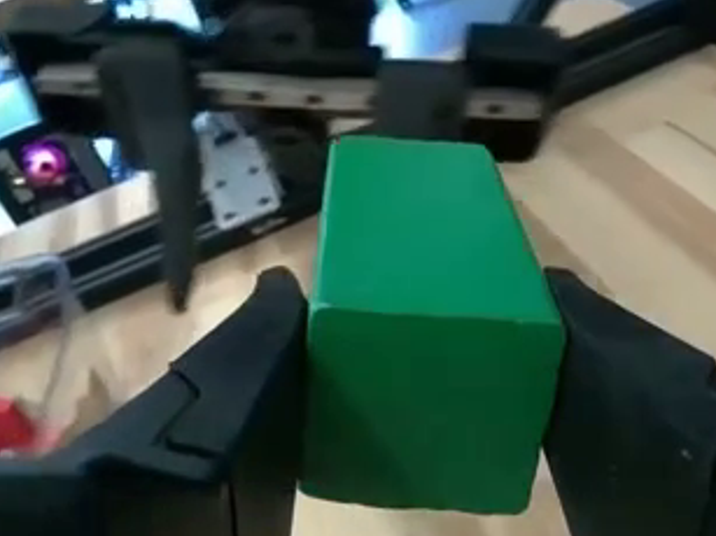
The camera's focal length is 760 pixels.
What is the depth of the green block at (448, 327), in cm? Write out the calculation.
True span ≈ 2.9 cm
Edge pixels: (312, 317), (563, 336)
Apparent span = sqrt((563 - 312)^2 + (336 - 317)^2) = 252 px
Distance from the camera = focal length * true span / apparent span = 760 * 2.9 / 252 = 8.7 cm
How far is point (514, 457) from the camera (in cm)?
9.2
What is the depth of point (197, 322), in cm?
54.1
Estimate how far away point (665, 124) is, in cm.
56.7
